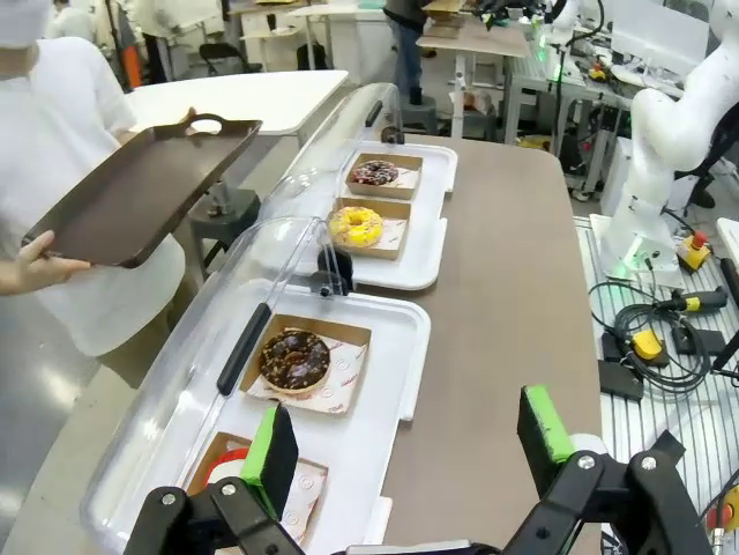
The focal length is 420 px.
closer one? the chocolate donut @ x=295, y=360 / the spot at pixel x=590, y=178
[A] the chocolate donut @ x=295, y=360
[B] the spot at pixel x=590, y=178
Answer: A
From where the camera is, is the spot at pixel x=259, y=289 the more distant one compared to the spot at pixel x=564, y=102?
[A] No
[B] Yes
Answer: A
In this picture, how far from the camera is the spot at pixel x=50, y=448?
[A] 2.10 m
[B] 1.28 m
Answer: B
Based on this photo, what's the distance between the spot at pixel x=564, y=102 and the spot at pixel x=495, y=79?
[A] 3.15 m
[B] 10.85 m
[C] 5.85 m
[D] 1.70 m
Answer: D
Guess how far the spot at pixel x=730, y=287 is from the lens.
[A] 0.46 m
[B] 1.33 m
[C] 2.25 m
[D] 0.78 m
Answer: D
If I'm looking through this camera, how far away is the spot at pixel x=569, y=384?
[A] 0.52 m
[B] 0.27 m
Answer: A
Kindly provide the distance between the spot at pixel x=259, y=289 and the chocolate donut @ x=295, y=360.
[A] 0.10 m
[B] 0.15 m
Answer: B
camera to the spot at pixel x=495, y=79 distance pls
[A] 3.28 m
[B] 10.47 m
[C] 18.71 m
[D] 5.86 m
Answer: A
